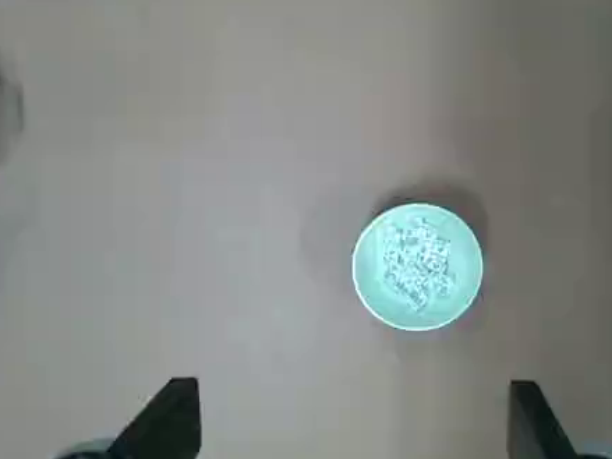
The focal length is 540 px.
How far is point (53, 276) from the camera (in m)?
0.61
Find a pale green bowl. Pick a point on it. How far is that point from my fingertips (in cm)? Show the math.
Where the fingertips would meet: pixel (357, 389), depth ≈ 15.6 cm
Pale green bowl: pixel (385, 303), depth ≈ 58.7 cm
Ahead = object depth − fingertip depth = 58.7 − 15.6 = 43.1 cm
Right of the fingertips ≈ 0.8 cm
Down from the fingertips ≈ 4.6 cm
Total distance = √(ahead² + right² + down²) = √(43.1² + 0.8² + 4.6²) = 43.4 cm
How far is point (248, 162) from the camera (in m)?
0.60
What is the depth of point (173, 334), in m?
0.62
